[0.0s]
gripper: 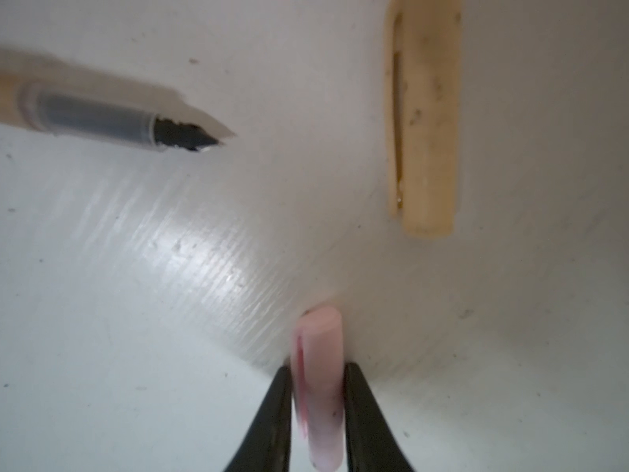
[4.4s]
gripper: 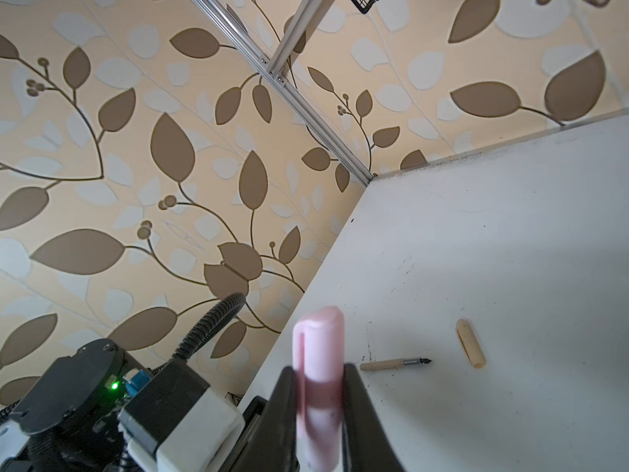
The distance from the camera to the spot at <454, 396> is 31.4 centimeters.
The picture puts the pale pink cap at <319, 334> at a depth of 8.6 centimeters.
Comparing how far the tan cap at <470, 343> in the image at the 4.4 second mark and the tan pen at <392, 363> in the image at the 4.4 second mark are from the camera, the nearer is the tan cap.
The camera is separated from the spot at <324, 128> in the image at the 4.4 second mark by 80.7 centimeters.
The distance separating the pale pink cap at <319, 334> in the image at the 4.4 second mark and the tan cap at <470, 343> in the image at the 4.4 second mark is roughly 31.9 centimeters.
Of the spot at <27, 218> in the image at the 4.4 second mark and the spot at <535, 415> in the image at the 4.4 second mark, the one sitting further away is the spot at <27, 218> in the image at the 4.4 second mark.
